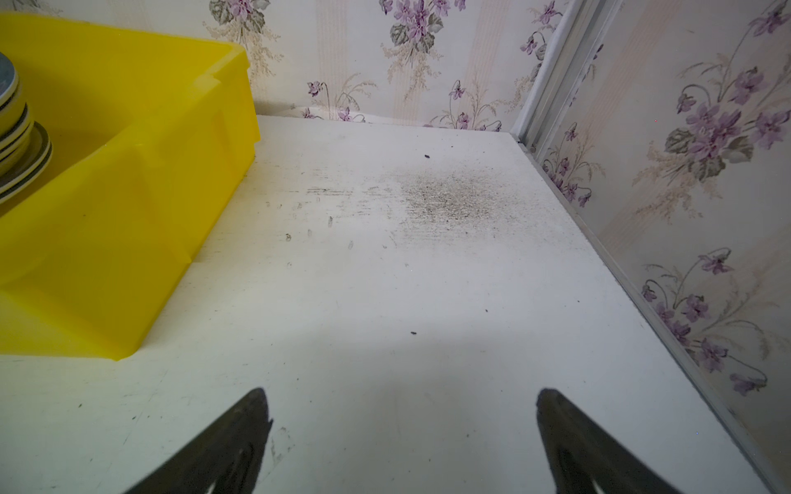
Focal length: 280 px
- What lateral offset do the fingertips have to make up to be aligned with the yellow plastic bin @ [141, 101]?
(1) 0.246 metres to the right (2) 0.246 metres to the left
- 2
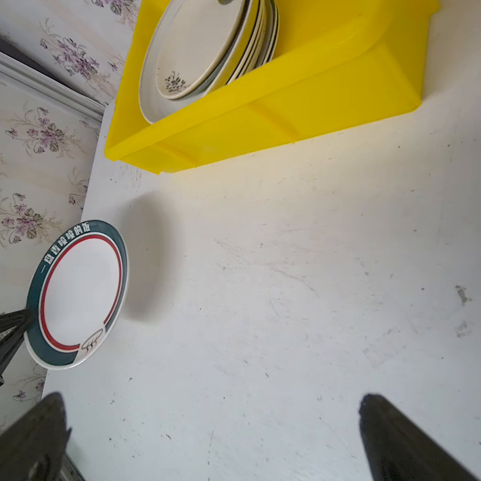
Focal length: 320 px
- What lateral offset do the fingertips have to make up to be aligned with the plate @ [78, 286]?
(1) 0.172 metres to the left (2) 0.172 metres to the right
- 1
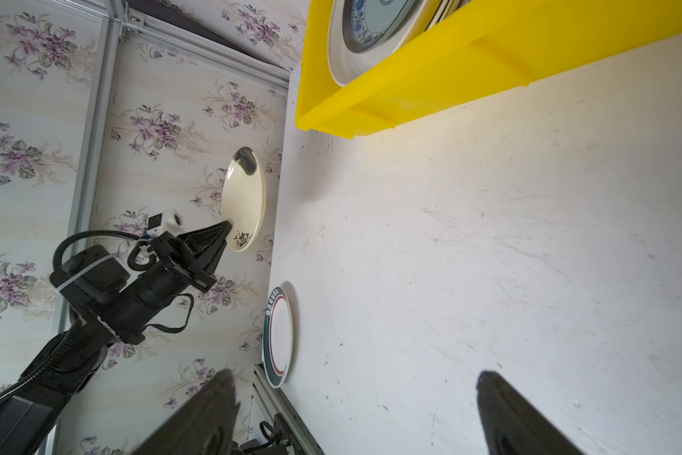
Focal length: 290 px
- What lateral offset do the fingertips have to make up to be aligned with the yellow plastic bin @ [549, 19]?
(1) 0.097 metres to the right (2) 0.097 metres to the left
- 1
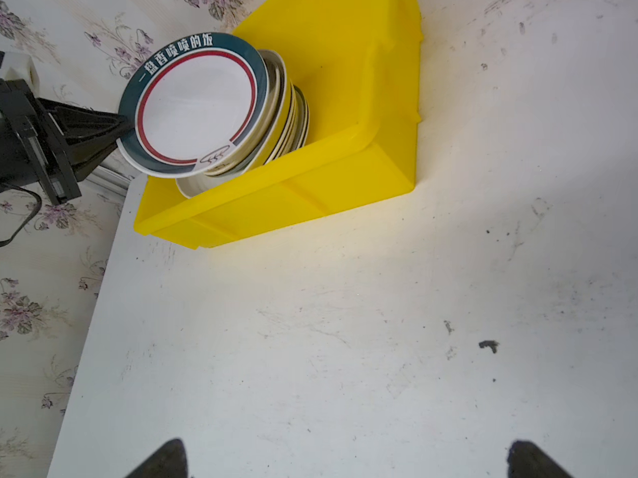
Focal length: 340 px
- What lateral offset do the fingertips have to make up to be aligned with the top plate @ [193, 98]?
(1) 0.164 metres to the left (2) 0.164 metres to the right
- 1
